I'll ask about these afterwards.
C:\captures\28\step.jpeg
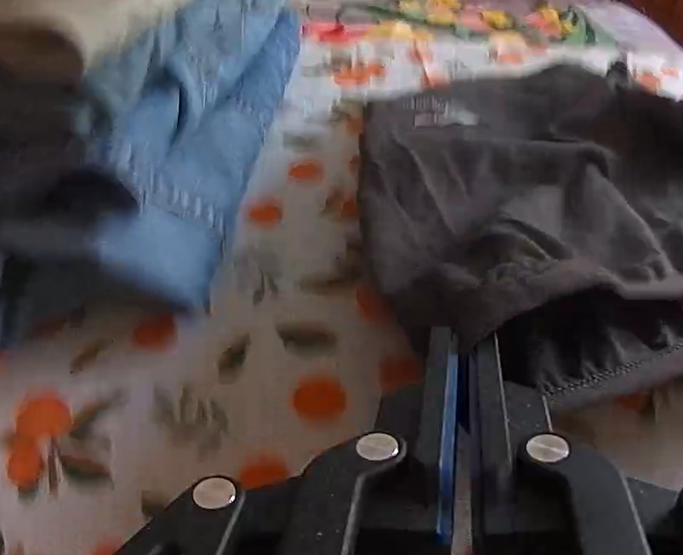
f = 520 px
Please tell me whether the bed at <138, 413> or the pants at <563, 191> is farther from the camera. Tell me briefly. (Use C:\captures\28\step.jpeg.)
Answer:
The pants, I'd say.
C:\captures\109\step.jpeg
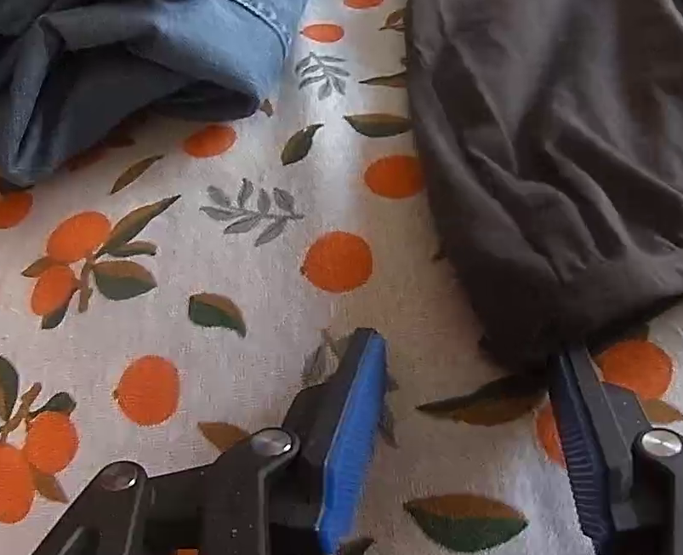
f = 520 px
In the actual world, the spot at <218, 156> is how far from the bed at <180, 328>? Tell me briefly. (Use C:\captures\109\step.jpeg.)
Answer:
Around 0.068 m.
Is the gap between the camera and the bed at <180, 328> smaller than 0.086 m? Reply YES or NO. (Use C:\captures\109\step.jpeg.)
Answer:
NO.
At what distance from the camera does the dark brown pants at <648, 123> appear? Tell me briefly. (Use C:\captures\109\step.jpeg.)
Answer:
About 0.155 m.
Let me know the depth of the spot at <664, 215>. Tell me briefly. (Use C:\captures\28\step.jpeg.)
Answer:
Close to 0.223 m.
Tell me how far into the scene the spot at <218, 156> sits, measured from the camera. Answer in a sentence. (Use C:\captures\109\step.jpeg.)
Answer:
The camera is 0.179 m from the spot at <218, 156>.
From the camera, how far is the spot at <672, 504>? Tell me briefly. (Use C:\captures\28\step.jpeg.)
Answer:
0.063 m, roughly.
